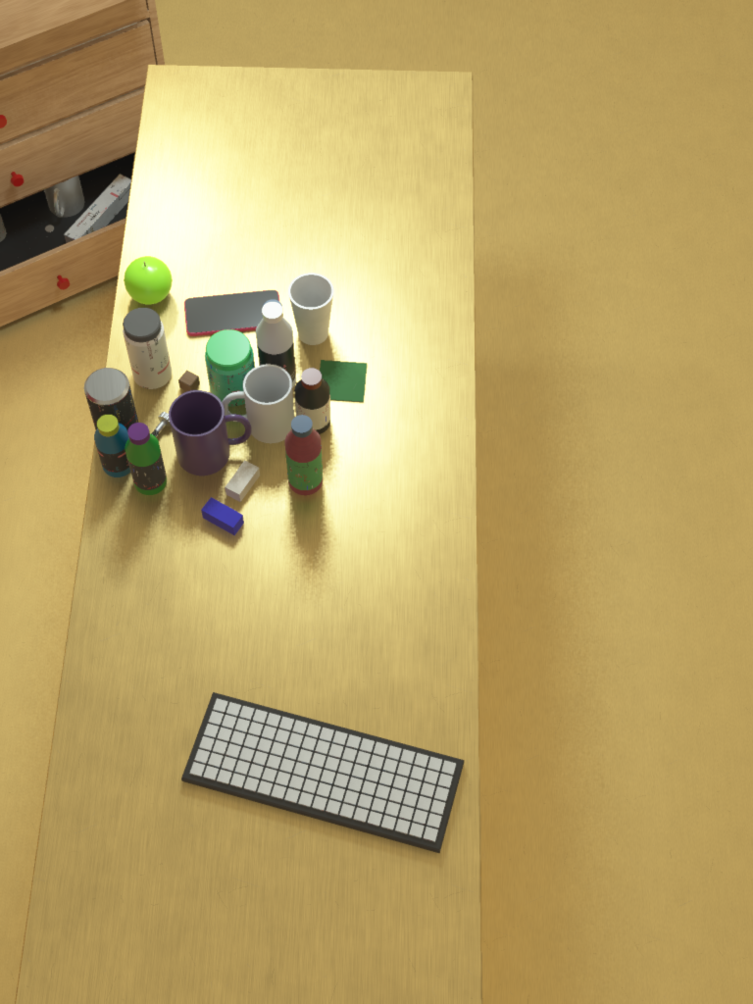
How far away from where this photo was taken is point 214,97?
2630 mm

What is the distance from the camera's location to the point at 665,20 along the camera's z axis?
364.4 centimetres

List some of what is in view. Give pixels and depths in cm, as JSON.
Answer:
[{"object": "mug", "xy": [200, 420], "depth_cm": 224.7}, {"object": "block", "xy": [223, 516], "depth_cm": 217.5}]

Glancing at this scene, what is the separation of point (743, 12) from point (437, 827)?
2.503 m

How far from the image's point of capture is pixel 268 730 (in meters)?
2.017

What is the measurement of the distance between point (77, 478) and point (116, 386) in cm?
84.4

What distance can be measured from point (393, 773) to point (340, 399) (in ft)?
2.017

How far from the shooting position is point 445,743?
202.7 centimetres

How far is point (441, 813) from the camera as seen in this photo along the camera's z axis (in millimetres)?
1961

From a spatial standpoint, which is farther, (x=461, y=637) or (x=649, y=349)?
(x=649, y=349)

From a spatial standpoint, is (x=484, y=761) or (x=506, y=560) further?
(x=506, y=560)

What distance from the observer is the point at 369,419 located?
2291 millimetres

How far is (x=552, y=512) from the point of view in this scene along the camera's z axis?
2.946 metres

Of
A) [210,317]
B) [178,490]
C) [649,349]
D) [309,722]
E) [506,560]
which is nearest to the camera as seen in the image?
[309,722]

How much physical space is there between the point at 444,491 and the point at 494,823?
2.348ft

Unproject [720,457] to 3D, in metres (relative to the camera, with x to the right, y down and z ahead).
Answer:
(0.697, -0.090, 3.012)

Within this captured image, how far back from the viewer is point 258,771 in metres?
1.988

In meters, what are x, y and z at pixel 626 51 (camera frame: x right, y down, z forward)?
(0.603, -1.088, 3.589)
